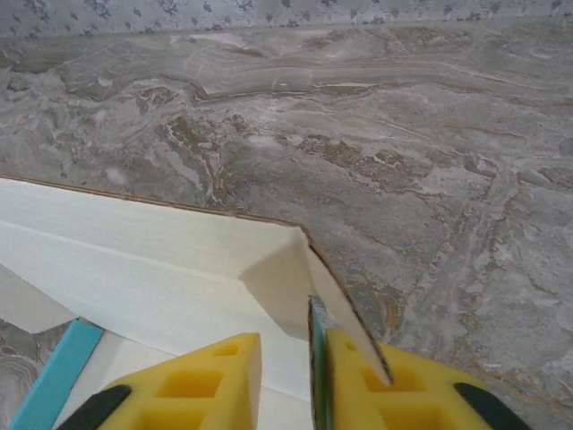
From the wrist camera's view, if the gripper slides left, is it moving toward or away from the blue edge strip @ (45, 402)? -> Toward.
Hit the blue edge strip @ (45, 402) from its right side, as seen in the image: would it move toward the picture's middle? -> No.
